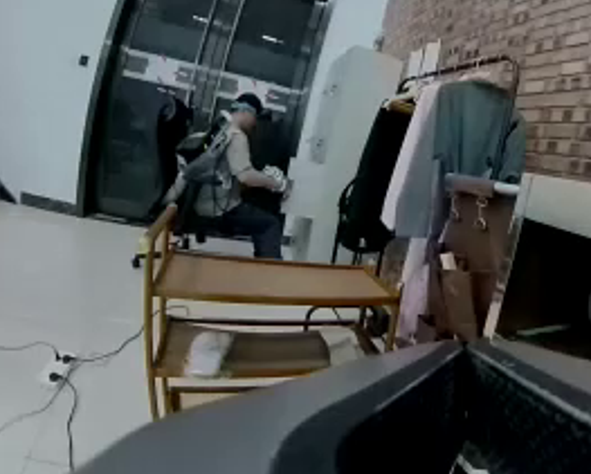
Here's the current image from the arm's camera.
**Question:** Work out how far the spot at pixel (380,59) is from the camera's viewpoint.
**Answer:** Around 2.27 m.

**Question:** Which is closer to the camera if you compare the cart at pixel (264,286) and the spot at pixel (223,138)?
**Answer:** The cart at pixel (264,286).

**Question:** the camera and the spot at pixel (324,201) more than 5 m apart?
**Answer:** No.

**Question:** When you look at this photo, can you tell me which of the two, the spot at pixel (475,203) or the white slipper at pixel (207,353), is positioned farther away from the camera that took it?
**Answer:** The white slipper at pixel (207,353).

**Question:** For this image, determine the depth of the spot at pixel (313,19).
**Answer:** Around 3.12 m.

**Question:** Tell me if the spot at pixel (248,61) is beyond 2 m from the camera.
**Answer:** Yes.

**Question:** How far from the camera would you say the spot at pixel (277,156) is?
**Answer:** Around 3.45 m.

**Question:** What's the spatial distance between the cart at pixel (264,286) and the spot at pixel (248,61)?
**Answer:** Around 2.84 m.

